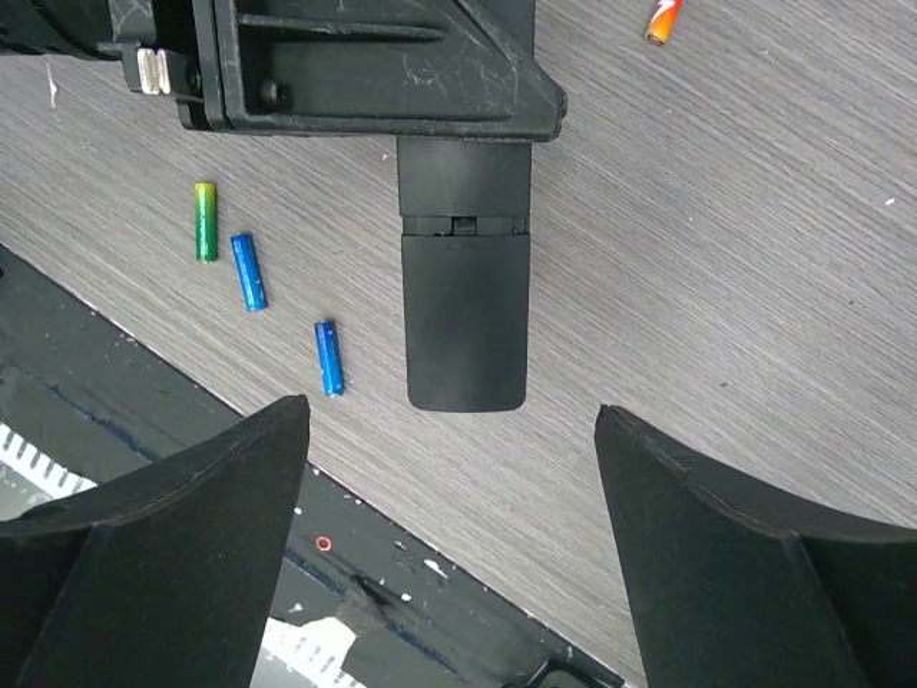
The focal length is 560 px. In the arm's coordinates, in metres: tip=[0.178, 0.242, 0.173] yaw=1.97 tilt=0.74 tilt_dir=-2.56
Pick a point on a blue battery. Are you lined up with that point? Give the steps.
Blue battery: pixel (244, 244)
Going straight down, the gripper lands at: (464, 390)
Gap right in the picture ≈ -0.143 m
Gap up in the picture ≈ 0.047 m
Picture right, in the arm's axes = (cos(yaw), sin(yaw)) = (cos(1.97), sin(1.97)) = (-0.389, 0.921)
Picture up, in the arm's axes = (-sin(yaw), cos(yaw)) = (-0.921, -0.389)
Move = gap right × picture right + gap up × picture up = -0.143 × (-0.389, 0.921) + 0.047 × (-0.921, -0.389) = (0.012, -0.150) m
Target = tip + move = (0.178, 0.242) + (0.012, -0.150) = (0.190, 0.092) m
Distance to move = √(0.012² + (-0.150)²) = 0.150 m
Lined up (within 0.02 m)? 0.150 ≥ 0.02, so no
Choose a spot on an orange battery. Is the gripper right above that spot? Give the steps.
Orange battery: pixel (664, 25)
Going straight down, the gripper lands at: (464, 390)
Gap right in the picture ≈ 0.073 m
Gap up in the picture ≈ 0.148 m
Picture right, in the arm's axes = (cos(yaw), sin(yaw)) = (cos(1.97), sin(1.97)) = (-0.389, 0.921)
Picture up, in the arm's axes = (-sin(yaw), cos(yaw)) = (-0.921, -0.389)
Move = gap right × picture right + gap up × picture up = 0.073 × (-0.389, 0.921) + 0.148 × (-0.921, -0.389) = (-0.165, 0.010) m
Target = tip + move = (0.178, 0.242) + (-0.165, 0.010) = (0.013, 0.252) m
Distance to move = √((-0.165)² + 0.010²) = 0.165 m
Lined up (within 0.02 m)? 0.165 ≥ 0.02, so no
